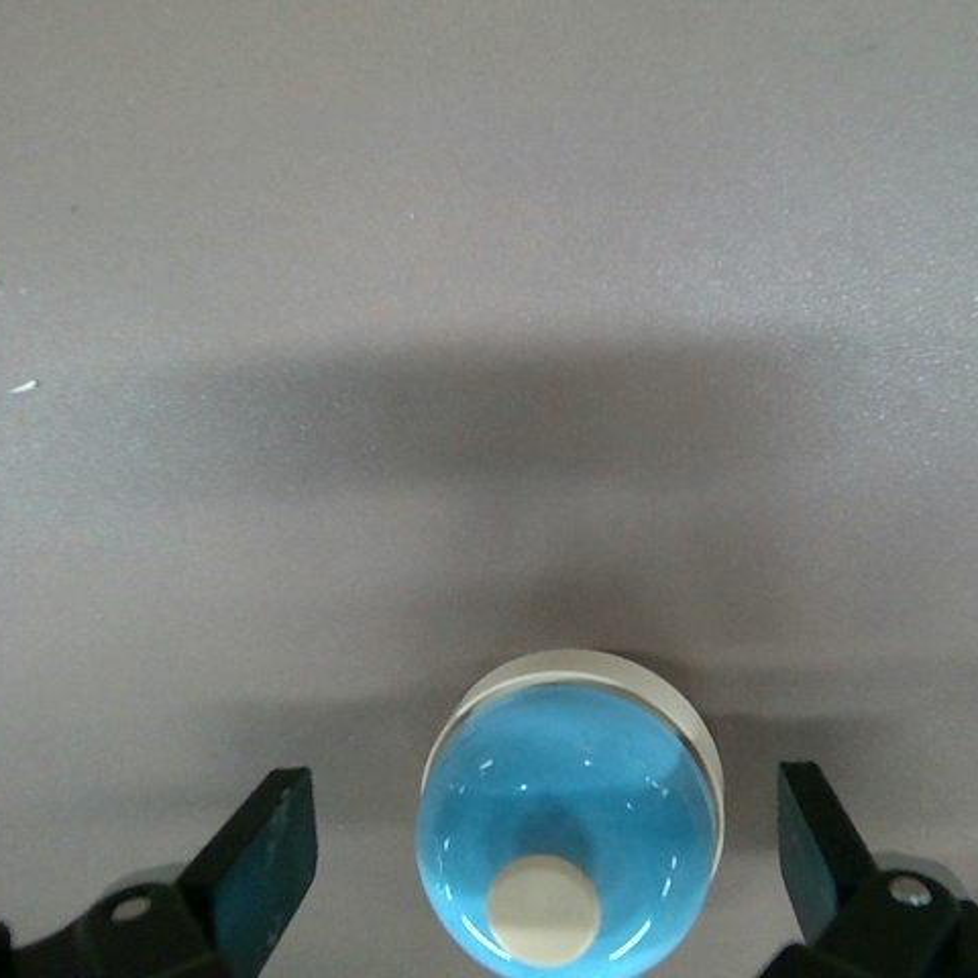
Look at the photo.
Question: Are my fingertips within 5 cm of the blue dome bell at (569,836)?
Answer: yes

